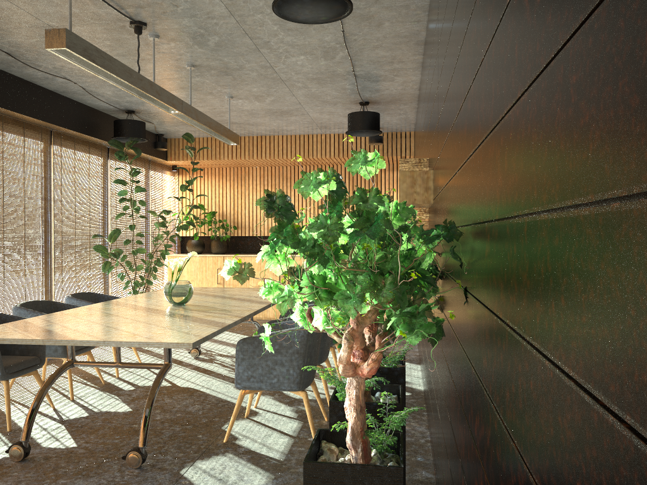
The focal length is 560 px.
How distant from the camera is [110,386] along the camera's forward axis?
6.10 m

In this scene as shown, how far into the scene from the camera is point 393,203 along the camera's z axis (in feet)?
6.42

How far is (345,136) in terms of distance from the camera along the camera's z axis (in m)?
10.1

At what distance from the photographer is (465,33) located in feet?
6.34

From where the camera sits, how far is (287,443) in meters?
4.40

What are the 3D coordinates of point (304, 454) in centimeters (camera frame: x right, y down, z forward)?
(-14, 158, 417)

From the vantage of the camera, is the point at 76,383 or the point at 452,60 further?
the point at 76,383

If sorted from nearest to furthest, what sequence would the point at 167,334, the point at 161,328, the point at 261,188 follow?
1. the point at 167,334
2. the point at 161,328
3. the point at 261,188

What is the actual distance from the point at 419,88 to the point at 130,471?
17.7 feet

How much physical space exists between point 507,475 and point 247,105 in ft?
24.2

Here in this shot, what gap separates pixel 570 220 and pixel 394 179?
10.6m

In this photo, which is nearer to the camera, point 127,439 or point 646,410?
point 646,410

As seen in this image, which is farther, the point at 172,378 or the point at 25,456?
the point at 172,378

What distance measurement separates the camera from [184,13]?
15.4 ft

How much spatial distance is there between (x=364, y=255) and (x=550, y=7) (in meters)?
1.32

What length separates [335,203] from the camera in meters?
2.06

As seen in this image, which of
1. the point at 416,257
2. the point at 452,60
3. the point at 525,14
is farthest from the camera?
the point at 452,60

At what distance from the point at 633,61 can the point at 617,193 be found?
0.42 ft

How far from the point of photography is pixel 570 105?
72 cm

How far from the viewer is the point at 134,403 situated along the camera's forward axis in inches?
215

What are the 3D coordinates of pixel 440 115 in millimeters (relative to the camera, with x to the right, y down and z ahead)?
(675, -734, 3246)

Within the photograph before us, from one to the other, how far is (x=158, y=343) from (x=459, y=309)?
226 cm

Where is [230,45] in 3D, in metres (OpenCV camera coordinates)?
(-0.91, -1.93, 5.47)
